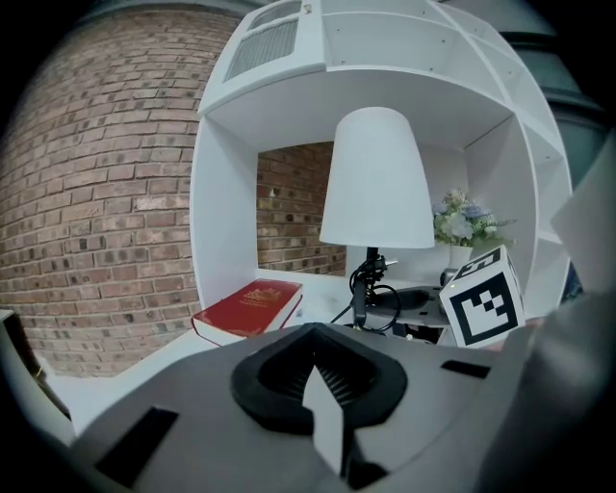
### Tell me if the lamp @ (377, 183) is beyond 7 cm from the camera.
yep

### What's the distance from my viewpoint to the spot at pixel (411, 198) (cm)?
approx. 12.4 cm

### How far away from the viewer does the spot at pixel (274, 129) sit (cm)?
approx. 31.9 cm

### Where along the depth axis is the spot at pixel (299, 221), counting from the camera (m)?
approx. 0.709 m

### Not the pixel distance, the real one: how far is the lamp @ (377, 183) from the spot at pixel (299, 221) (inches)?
approx. 23.5 in

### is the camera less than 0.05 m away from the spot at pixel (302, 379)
nope

